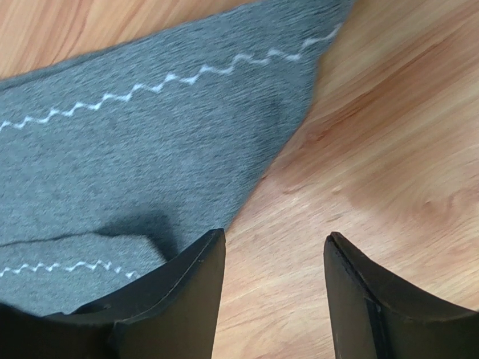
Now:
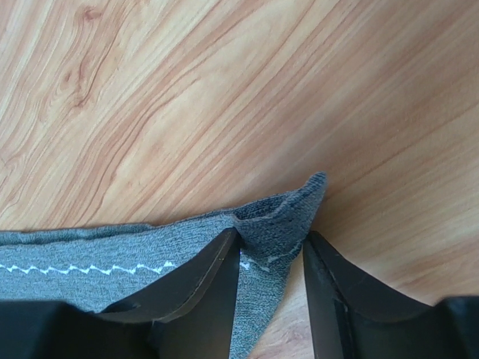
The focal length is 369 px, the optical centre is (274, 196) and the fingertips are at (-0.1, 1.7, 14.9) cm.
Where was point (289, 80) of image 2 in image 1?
out of view
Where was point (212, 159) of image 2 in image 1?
out of view
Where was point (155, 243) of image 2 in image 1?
[156, 50]
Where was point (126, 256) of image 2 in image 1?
[121, 76]
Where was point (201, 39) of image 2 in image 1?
out of view
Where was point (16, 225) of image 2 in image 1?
out of view
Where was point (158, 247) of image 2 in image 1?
[159, 54]
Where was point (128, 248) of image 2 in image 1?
[124, 64]
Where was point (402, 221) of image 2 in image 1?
out of view
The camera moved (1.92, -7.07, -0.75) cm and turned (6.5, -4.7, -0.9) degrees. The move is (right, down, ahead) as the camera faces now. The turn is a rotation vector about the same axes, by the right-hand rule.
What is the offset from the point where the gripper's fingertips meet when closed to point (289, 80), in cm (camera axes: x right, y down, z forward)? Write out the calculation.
Match in image 1: out of view, so can't triangulate
Depth ~ 13.9 cm
Right of the camera = (x - centre x) * depth / focal length = (289 - 274) * 13.9 / 369 = 0.6 cm
Down from the camera = (y - centre y) * depth / focal length = (80 - 196) * 13.9 / 369 = -4.4 cm
From the fingertips = (right, down, depth) - fingertips = (0.6, -4.4, 13.9) - (-0.1, 1.7, 14.9) = (0.7, -6.1, -1.0) cm
Between the fingers? no
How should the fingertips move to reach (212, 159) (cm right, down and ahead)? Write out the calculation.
Match in image 1: out of view, so can't triangulate
Depth ~ 16.5 cm
Right of the camera = (x - centre x) * depth / focal length = (212 - 274) * 16.5 / 369 = -2.8 cm
Down from the camera = (y - centre y) * depth / focal length = (159 - 196) * 16.5 / 369 = -1.7 cm
From the fingertips = (right, down, depth) - fingertips = (-2.8, -1.7, 16.5) - (-0.1, 1.7, 14.9) = (-2.7, -3.4, 1.6) cm
Between the fingers? no
